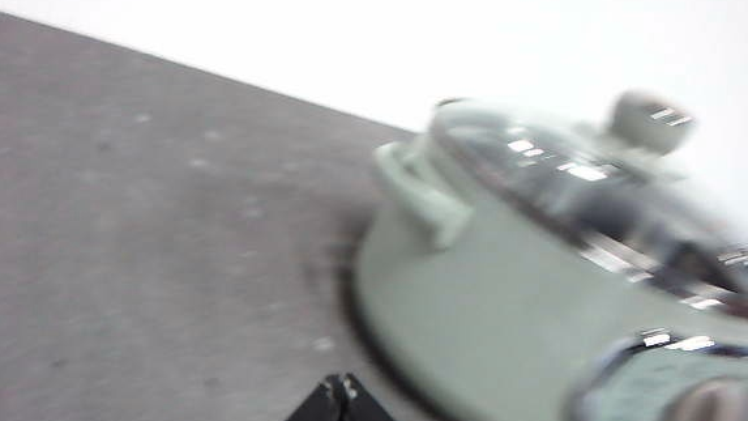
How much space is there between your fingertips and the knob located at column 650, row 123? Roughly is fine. 11 in
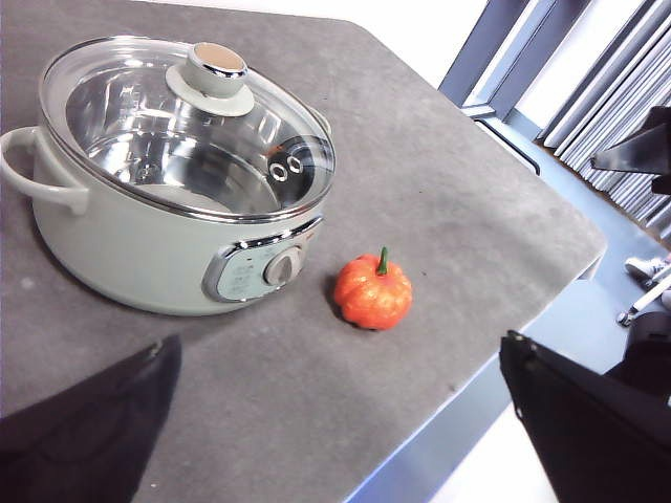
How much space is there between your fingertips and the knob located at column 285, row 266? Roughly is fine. 11 in
